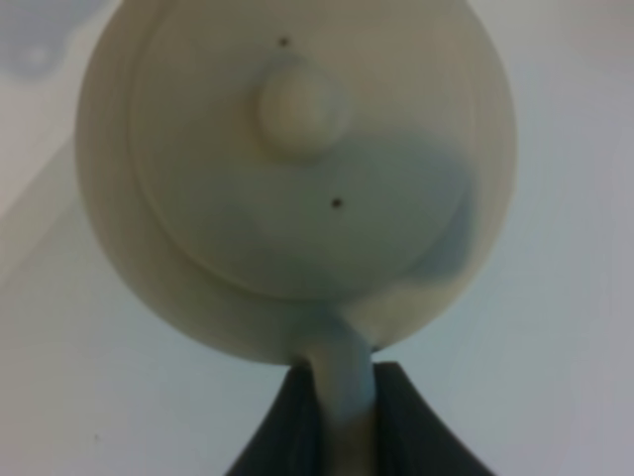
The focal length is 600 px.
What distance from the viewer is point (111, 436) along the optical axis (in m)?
0.341

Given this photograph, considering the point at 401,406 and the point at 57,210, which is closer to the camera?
the point at 401,406

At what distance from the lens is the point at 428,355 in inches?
13.01

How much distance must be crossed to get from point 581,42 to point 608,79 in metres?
0.025

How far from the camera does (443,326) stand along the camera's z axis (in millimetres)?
327

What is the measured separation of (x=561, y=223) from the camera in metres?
0.322

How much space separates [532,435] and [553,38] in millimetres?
212

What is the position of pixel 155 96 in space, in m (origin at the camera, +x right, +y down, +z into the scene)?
(-0.046, -0.040, 0.171)

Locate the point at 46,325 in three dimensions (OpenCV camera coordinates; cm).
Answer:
(-14.9, 4.7, 33.3)

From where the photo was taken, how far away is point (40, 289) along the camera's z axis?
330mm

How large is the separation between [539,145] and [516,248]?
0.179ft

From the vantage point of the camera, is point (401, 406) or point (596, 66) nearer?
point (401, 406)

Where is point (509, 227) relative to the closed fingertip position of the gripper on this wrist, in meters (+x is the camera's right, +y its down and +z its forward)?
(0.098, -0.036, 0.200)

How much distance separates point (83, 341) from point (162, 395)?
2.06 inches

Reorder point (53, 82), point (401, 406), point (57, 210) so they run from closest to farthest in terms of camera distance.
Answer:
point (401, 406) < point (53, 82) < point (57, 210)

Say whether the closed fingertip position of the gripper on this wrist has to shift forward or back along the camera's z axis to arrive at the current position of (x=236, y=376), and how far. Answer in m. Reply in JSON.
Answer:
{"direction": "forward", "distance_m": 0.214}

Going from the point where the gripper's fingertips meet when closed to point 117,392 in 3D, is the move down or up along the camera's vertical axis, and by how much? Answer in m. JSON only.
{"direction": "down", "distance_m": 0.054}

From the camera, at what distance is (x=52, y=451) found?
1.120ft

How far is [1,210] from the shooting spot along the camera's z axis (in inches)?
12.64

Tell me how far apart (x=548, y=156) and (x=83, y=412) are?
0.286 metres

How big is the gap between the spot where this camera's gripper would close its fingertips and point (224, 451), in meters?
0.247

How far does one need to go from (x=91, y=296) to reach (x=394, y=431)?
0.276m

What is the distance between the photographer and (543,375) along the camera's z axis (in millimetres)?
335

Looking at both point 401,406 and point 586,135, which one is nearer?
point 401,406

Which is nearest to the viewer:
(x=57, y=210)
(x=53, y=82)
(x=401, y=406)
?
(x=401, y=406)

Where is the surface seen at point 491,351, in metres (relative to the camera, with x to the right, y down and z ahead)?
(0.094, 0.061, 0.331)

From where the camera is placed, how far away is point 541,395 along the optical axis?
33.6 cm
